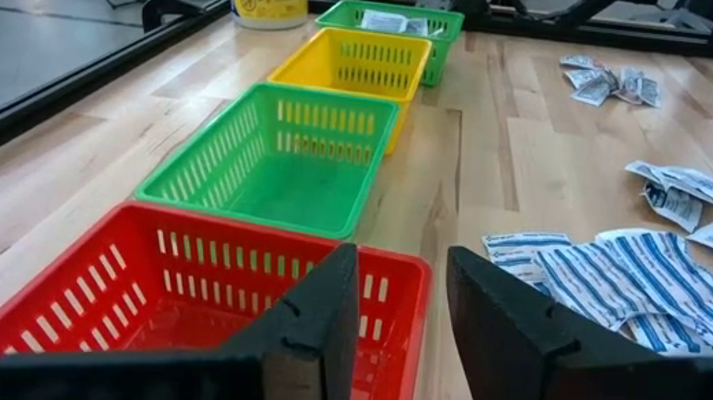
the spot at 270,48 range from camera = 60 cm.
the spot at 324,308 range from camera = 7 cm.
the spot at 593,322 range from camera = 7 cm.
